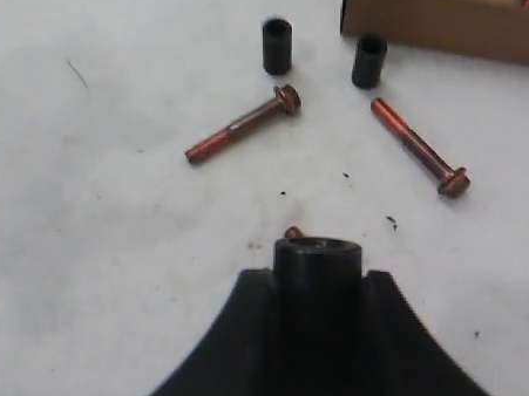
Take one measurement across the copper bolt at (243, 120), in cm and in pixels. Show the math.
True size ≈ 6.8 cm
Edges: (185, 152), (297, 93)
Size in pixels = √((297 − 185)² + (152 − 93)²) = 127 px
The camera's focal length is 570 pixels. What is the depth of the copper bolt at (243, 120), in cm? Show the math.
Depth = focal length × true size / size in pixels = 570 × 6.8 / 127 = 30.5 cm
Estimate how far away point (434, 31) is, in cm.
33.1
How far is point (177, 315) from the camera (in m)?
0.278
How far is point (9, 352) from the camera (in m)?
0.266
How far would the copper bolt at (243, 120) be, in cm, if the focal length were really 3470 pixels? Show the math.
Depth = focal length × true size / size in pixels = 3470 × 6.8 / 127 = 185.8 cm
